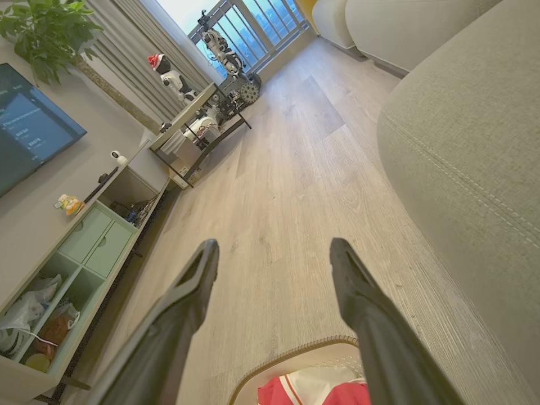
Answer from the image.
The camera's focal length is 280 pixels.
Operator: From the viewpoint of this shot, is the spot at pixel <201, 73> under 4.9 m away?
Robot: yep
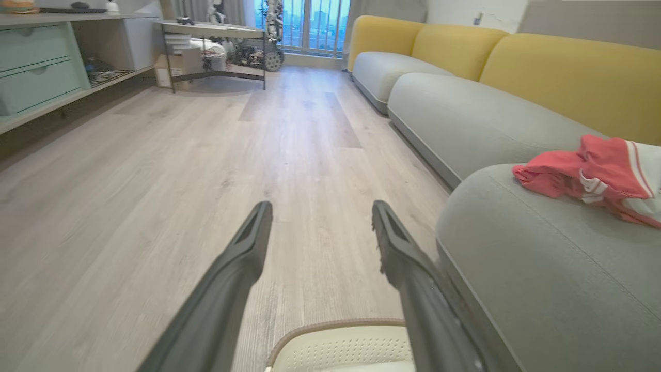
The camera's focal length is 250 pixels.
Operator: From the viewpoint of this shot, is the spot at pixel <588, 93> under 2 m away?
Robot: yep
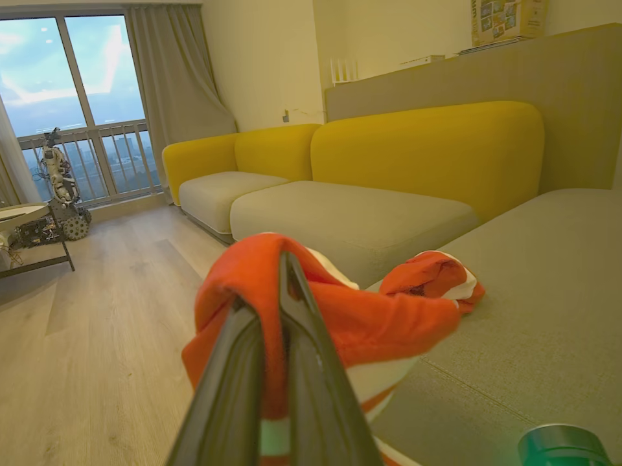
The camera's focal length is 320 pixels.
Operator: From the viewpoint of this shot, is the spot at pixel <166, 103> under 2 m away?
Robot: nope
